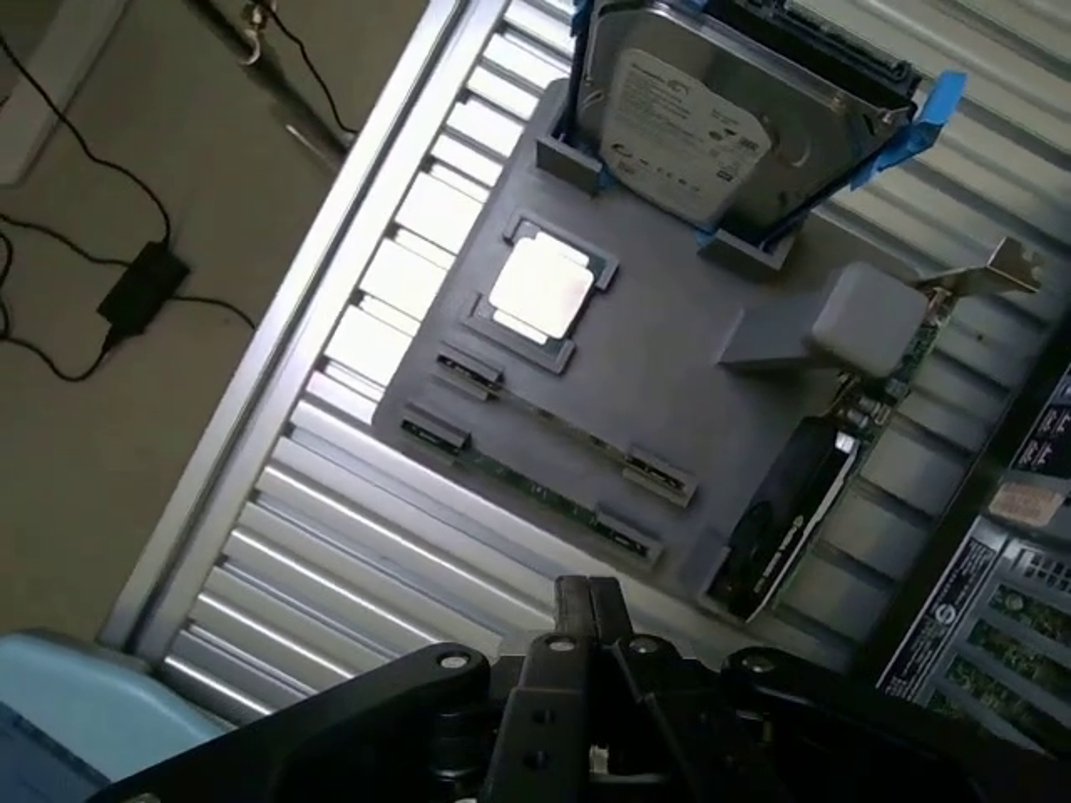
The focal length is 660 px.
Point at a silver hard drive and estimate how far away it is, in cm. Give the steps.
Location: (730, 126)
Opposite edges: (586, 40), (853, 170)
Span in the image = sqrt((853 - 586)^2 + (170 - 40)^2) = 297 px
Real span: about 9.9 cm
Depth = focal length * real span / span in the image = 660 * 9.9 / 297 = 22.0 cm
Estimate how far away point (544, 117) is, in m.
0.336
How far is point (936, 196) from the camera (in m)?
0.340
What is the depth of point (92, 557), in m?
1.218
